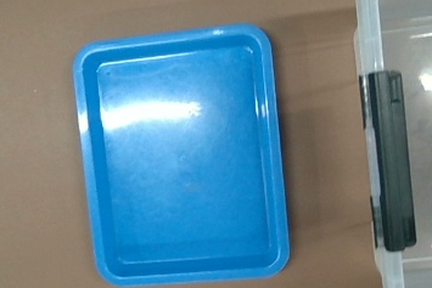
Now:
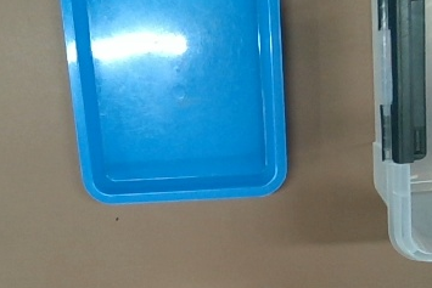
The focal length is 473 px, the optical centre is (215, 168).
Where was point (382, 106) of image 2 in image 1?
[372, 197]
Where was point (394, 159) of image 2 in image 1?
[386, 247]
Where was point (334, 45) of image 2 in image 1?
[328, 133]
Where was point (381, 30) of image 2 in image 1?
[366, 130]
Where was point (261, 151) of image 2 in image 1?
[264, 232]
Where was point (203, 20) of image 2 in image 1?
[207, 113]
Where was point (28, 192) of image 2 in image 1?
[44, 275]
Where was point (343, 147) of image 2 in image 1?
[343, 227]
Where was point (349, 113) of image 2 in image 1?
[347, 195]
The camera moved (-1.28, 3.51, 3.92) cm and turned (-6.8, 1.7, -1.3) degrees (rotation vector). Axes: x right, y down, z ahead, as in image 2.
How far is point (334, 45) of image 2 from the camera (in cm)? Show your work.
Same point in image 1: (328, 133)
Lens distortion: small
With the camera's turn undone = (328, 133) rotated by (6.8, -1.7, 1.3) degrees = (316, 79)
Parallax in y = 79 - 45 = 34 px
Pixels from centre = 79 - 168 = -89 px
Depth = (focal length * move down - pixels from centre * move ahead) / parallax = (473 * 3.51 - (-89) * 3.92) / 34 = (1660.23 - (-348.88)) / 34 = 2009.11 / 34 = 59.1 cm
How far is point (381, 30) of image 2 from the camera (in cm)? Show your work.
Same point in image 1: (366, 130)
Lens distortion: small
With the camera's turn undone = (366, 130) rotated by (6.8, -1.7, 1.3) degrees = (354, 77)
Parallax in y = 77 - 30 = 47 px
Pixels from centre = 77 - 168 = -91 px
Depth = (focal length * move down - pixels from centre * move ahead) / parallax = (473 * 3.51 - (-91) * 3.92) / 47 = (1660.23 - (-356.72)) / 47 = 2016.95 / 47 = 42.9 cm
